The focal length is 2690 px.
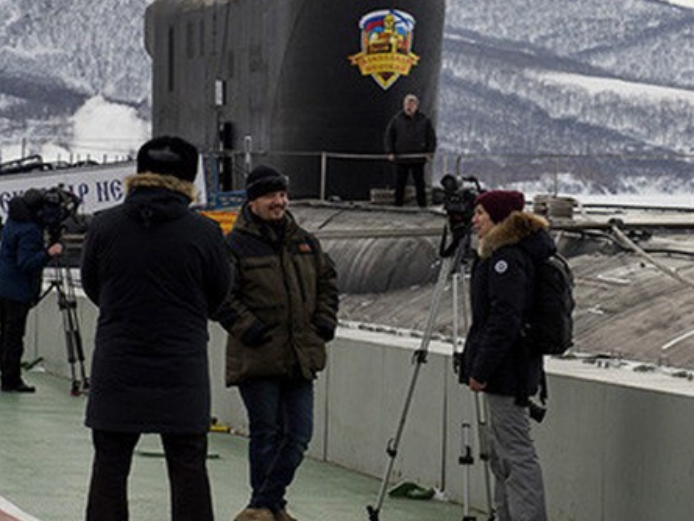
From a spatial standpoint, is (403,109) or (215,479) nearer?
(215,479)

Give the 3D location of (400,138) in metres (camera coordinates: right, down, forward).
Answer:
(0.64, -1.47, 32.25)

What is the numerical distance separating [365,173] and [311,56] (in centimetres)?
192

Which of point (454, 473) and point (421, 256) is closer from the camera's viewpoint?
point (454, 473)

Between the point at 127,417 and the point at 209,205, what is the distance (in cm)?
2232

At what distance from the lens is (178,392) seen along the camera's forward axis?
40.2 ft

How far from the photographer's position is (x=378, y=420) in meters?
17.6

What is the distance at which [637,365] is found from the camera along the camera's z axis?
14.9m

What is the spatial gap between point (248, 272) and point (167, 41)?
987 inches

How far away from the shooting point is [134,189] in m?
12.4

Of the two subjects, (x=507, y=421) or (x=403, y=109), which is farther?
(x=403, y=109)

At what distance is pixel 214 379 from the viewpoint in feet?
70.5

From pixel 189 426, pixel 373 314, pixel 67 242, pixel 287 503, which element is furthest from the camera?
pixel 67 242

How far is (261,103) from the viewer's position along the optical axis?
115 ft

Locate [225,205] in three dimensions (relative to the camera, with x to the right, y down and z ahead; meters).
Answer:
(-1.55, -0.71, 34.55)

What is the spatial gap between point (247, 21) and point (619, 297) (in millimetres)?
10560

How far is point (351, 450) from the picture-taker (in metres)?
18.2

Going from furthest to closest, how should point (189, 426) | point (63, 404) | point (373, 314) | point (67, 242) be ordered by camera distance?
point (67, 242)
point (373, 314)
point (63, 404)
point (189, 426)

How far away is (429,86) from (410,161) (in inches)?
74.5

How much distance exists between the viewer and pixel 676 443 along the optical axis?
42.5 ft

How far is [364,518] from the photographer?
15.1 meters

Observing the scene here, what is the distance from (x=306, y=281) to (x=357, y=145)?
2042 centimetres

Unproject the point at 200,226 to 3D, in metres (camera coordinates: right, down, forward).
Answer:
(-0.67, -0.15, 12.31)
